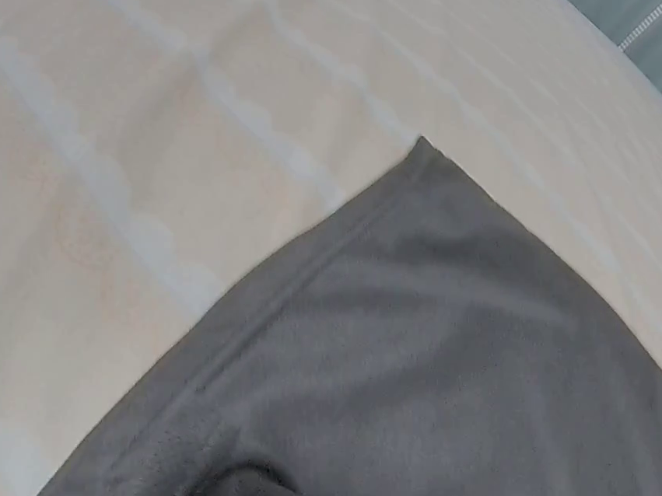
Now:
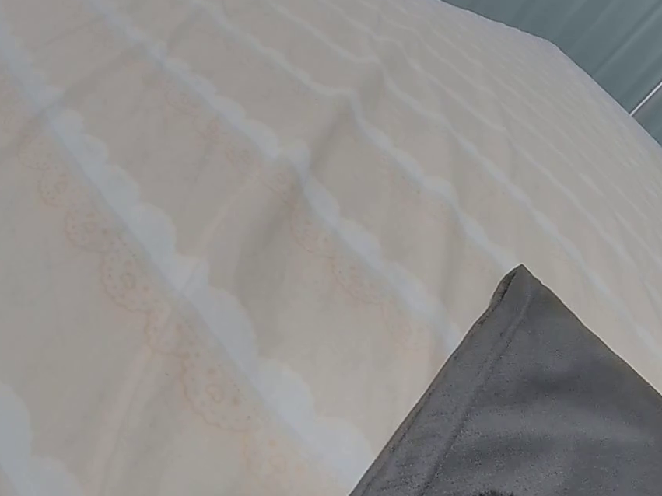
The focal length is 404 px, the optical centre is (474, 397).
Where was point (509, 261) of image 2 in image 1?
[413, 136]
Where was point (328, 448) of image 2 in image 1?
[180, 284]
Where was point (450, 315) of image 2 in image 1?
[335, 179]
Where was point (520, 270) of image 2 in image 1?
[420, 141]
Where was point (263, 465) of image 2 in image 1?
[115, 296]
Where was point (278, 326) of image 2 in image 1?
[152, 184]
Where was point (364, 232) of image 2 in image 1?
[257, 108]
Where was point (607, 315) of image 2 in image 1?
[533, 201]
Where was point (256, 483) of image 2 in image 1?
[106, 311]
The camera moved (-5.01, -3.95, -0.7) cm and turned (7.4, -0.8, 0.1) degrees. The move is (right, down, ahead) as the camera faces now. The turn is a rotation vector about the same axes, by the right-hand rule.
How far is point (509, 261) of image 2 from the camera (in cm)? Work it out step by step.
Match in image 1: (413, 136)
Lens distortion: too large to triangulate
Depth ≈ 23.2 cm
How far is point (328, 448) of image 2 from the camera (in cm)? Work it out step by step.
Match in image 1: (180, 284)
Lens distortion: too large to triangulate
Depth ≈ 12.8 cm
